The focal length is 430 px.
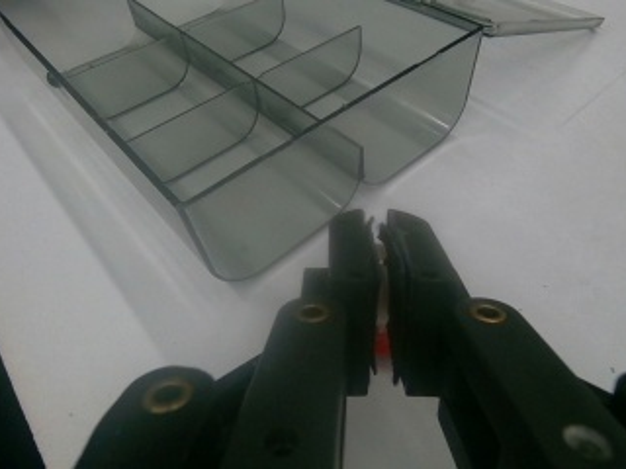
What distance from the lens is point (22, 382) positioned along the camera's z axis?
12.7 cm

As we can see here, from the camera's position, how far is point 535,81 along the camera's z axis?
0.20m

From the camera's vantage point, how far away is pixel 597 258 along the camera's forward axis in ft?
0.44

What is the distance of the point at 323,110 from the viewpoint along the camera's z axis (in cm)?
19.6

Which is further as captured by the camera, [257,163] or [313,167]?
[313,167]

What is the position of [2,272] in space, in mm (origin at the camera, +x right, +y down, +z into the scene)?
(-106, 13, 153)

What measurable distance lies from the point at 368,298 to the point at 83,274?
11.3cm

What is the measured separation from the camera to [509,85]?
0.20 m

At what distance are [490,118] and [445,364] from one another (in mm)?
143

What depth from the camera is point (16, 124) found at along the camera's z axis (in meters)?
0.21

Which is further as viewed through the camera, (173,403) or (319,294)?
(319,294)

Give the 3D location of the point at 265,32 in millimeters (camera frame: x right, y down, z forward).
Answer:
(-26, -110, 233)

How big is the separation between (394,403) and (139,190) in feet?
0.41

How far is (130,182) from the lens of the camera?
176 millimetres

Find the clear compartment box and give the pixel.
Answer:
(251, 126)

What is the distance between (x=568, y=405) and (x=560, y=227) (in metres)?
0.11

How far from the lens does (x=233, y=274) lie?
0.453ft

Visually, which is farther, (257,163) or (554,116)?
(554,116)
